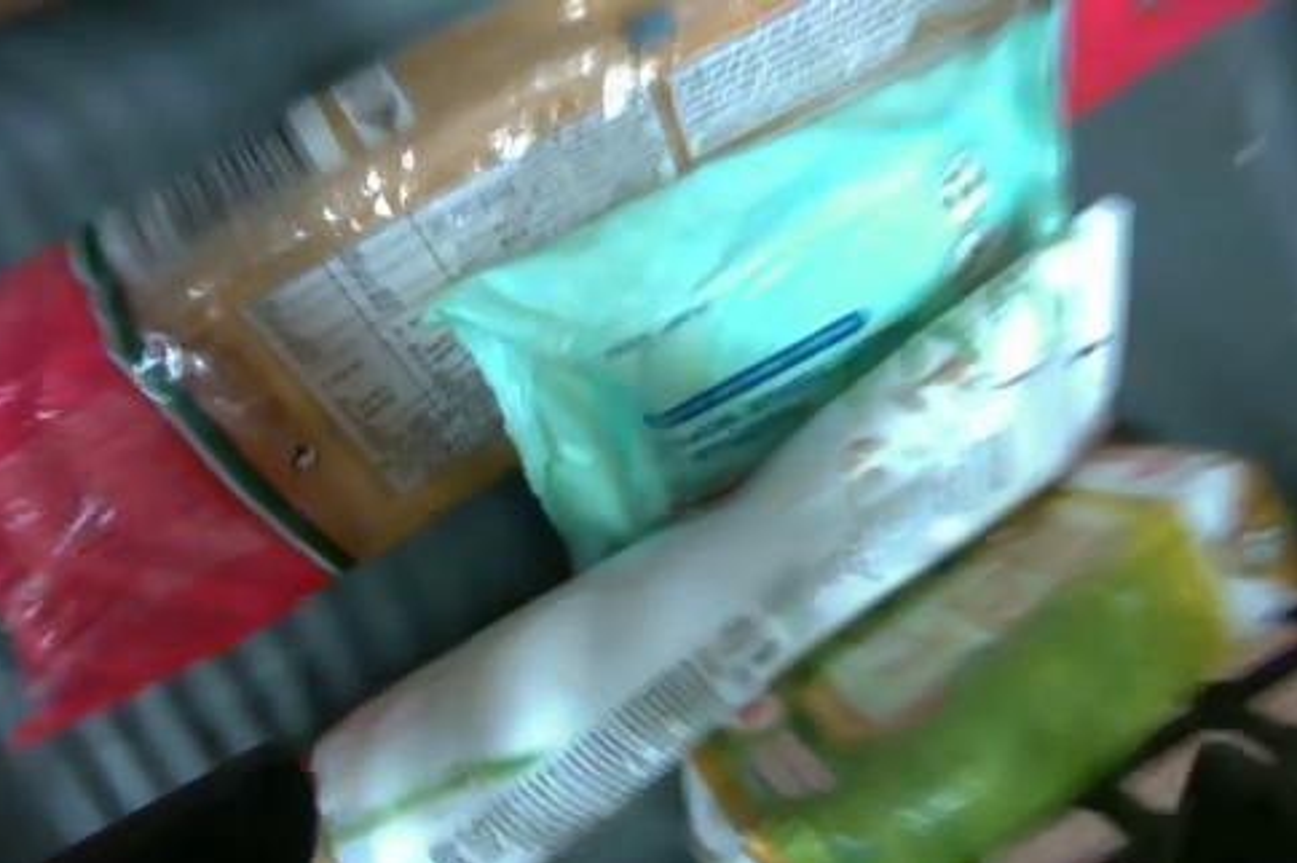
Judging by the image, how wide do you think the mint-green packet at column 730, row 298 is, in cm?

5.1 cm

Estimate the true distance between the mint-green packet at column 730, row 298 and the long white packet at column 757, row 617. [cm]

6.1 cm

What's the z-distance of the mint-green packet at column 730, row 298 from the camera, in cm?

16.9 cm

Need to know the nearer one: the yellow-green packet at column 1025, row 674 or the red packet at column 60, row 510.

the red packet

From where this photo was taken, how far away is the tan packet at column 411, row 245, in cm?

15.8 cm

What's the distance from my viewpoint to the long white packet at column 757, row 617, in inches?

6.5 in

